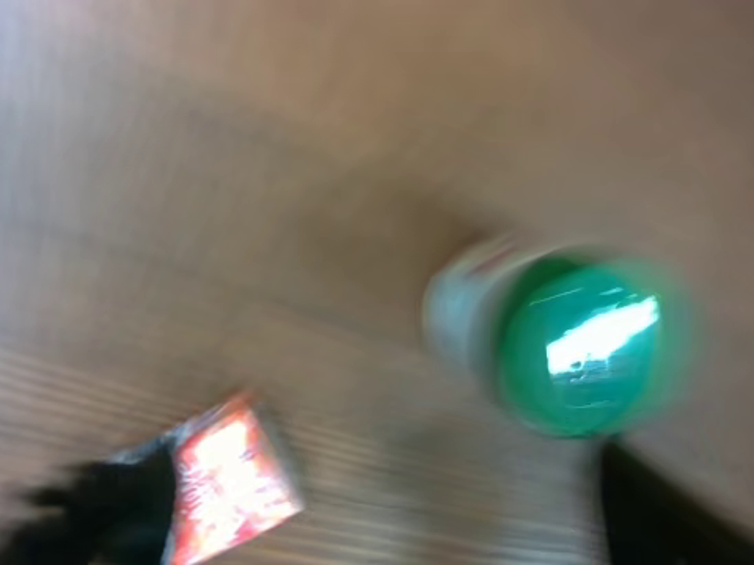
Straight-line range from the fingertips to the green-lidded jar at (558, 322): 9.3 cm.
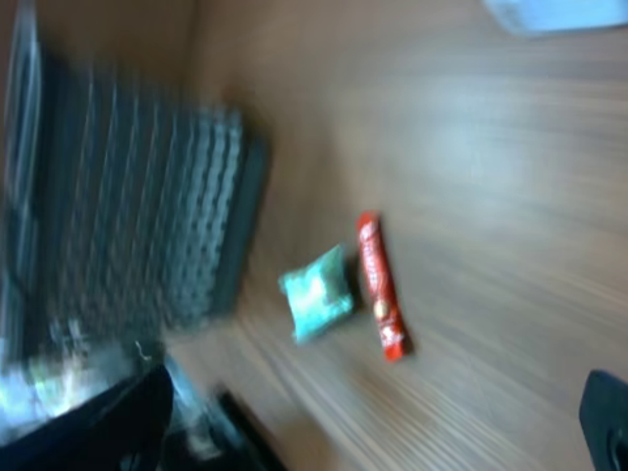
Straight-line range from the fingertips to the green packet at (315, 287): 39.4 cm.
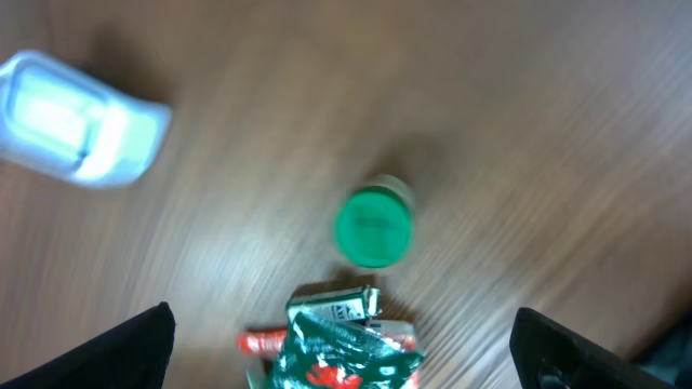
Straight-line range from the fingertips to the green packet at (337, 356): 30.1 cm.
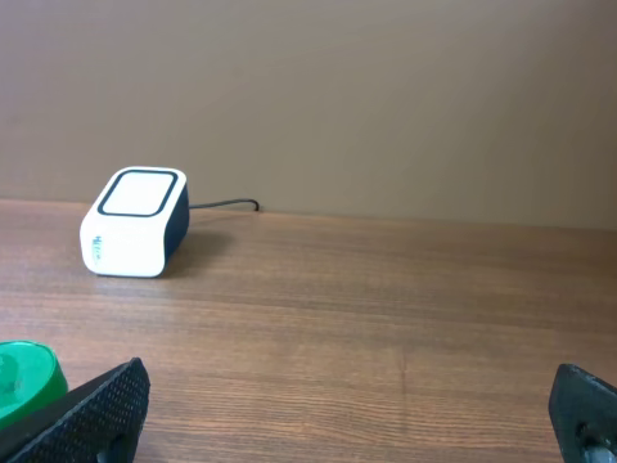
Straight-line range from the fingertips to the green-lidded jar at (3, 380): 22.0 cm.
